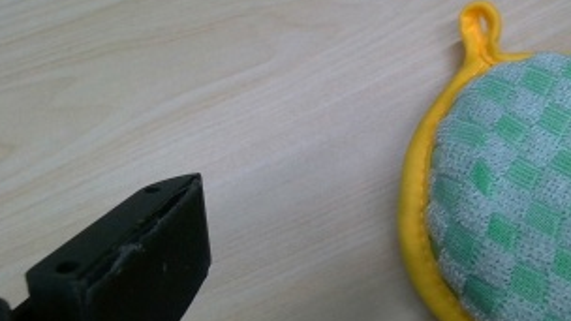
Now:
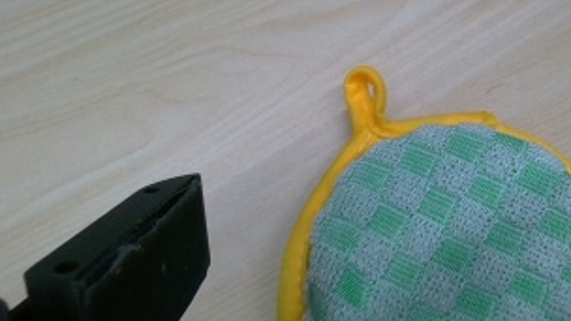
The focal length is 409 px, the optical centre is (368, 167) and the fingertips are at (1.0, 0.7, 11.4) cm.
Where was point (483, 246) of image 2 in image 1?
out of view
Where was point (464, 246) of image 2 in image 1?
out of view
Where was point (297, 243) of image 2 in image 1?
[419, 148]
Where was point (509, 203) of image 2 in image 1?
out of view
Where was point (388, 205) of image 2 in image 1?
[511, 115]
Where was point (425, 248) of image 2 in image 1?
[543, 155]
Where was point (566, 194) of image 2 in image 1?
out of view
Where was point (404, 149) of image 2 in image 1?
[524, 70]
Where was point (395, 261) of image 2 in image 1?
[515, 164]
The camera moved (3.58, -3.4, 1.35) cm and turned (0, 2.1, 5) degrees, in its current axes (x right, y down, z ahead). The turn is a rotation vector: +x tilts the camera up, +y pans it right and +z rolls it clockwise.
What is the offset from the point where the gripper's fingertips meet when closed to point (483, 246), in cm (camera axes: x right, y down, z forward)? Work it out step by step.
Match in image 1: out of view, so can't triangulate
Estimated depth ≈ 12.6 cm
Right of the camera = (x - centre x) * depth / focal length = (483 - 368) * 12.6 / 409 = 3.5 cm
Down from the camera = (y - centre y) * depth / focal length = (246 - 167) * 12.6 / 409 = 2.4 cm
From the fingertips = (right, down, depth) - fingertips = (3.5, 2.4, 12.6) - (1.0, 0.7, 11.4) = (2.5, 1.7, 1.2) cm
Is that point where the fingertips would close? no
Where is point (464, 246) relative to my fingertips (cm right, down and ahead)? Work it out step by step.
Match in image 1: out of view, so can't triangulate
Estimated depth ≈ 12.6 cm
Right of the camera = (x - centre x) * depth / focal length = (464 - 368) * 12.6 / 409 = 3.0 cm
Down from the camera = (y - centre y) * depth / focal length = (246 - 167) * 12.6 / 409 = 2.4 cm
From the fingertips = (right, down, depth) - fingertips = (3.0, 2.4, 12.6) - (1.0, 0.7, 11.4) = (2.0, 1.7, 1.2) cm
Is that point where the fingertips would close? no
